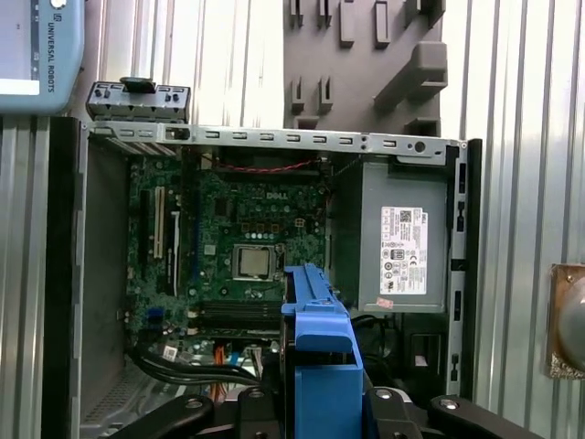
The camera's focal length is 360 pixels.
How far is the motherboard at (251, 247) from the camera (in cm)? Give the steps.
True size ≈ 24.3 cm
Edges: (128, 244), (325, 249)
Size in pixels = √((325 - 128)² + (249 - 244)²) = 197 px
Depth = focal length × true size / size in pixels = 360 × 24.3 / 197 = 44.4 cm
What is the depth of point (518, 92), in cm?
49.4
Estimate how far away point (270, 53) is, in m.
0.47
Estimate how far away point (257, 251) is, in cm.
44.5
